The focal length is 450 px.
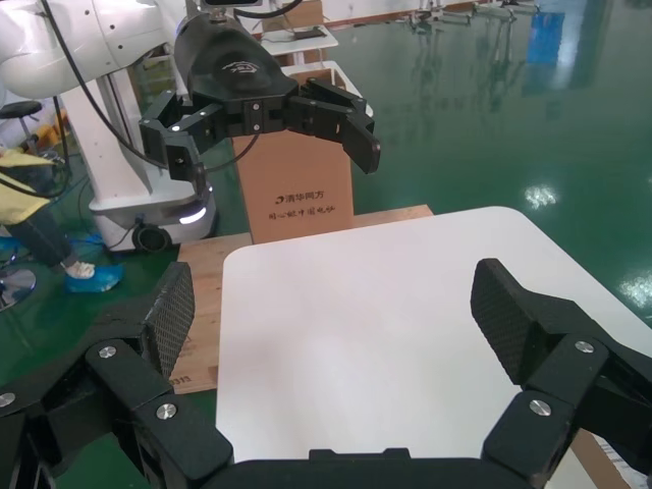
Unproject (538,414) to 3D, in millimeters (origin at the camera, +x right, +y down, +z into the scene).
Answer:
(37, 30, 79)

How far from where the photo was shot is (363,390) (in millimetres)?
524

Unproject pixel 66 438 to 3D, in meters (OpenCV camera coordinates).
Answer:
(-0.055, 0.041, 0.091)

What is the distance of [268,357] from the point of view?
567 millimetres

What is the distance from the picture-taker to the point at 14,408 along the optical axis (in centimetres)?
8.2

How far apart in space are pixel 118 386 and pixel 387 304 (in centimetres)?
58.2

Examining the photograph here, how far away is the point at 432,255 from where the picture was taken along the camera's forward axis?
753mm

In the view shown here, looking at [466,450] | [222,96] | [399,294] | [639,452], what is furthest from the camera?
[399,294]

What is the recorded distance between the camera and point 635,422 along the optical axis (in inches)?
3.71

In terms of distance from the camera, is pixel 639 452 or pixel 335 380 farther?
pixel 335 380

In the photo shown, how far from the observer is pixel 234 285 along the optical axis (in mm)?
686

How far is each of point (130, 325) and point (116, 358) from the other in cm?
1.6

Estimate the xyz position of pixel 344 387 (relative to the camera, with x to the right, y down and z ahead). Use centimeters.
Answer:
(2.2, 17.0, 52.7)

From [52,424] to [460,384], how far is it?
0.51 meters

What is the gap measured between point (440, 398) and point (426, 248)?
1.014 ft

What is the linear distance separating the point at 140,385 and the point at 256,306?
1.865 feet

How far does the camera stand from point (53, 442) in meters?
0.09

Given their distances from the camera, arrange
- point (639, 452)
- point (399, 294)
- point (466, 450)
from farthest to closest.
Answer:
point (399, 294)
point (466, 450)
point (639, 452)

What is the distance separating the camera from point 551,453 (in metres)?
0.07

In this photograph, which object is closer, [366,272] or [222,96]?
[222,96]

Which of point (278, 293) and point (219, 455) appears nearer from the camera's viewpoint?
point (219, 455)

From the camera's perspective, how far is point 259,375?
1.775 feet
